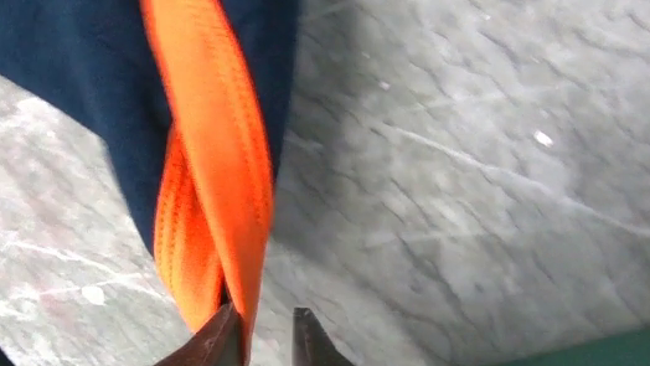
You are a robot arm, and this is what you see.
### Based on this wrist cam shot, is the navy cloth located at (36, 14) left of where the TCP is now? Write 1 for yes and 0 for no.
1

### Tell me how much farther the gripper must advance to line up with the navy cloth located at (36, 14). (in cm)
10.0 centimeters

